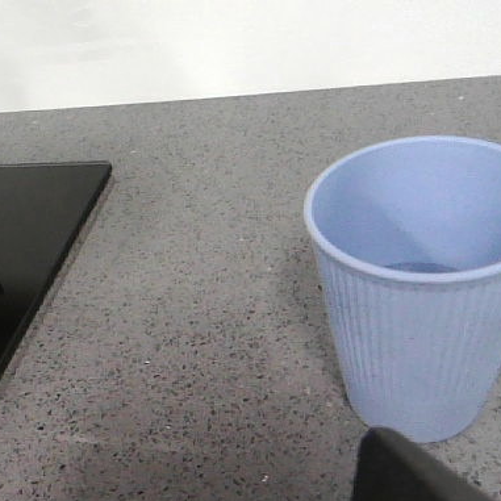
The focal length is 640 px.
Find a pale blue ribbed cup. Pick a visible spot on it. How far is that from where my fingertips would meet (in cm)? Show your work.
Where the fingertips would meet: pixel (170, 476), depth ≈ 11.7 cm
Pale blue ribbed cup: pixel (434, 229), depth ≈ 26.8 cm
Ahead = object depth - fingertip depth = 26.8 - 11.7 = 15.1 cm
Right of the fingertips ≈ 11.0 cm
Down from the fingertips ≈ -6.2 cm
Total distance = √(ahead² + right² + down²) = √(15.1² + 11.0² + (-6.2)²) = 19.7 cm
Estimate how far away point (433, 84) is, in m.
0.48
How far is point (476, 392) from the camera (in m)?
0.25
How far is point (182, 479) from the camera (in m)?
0.29
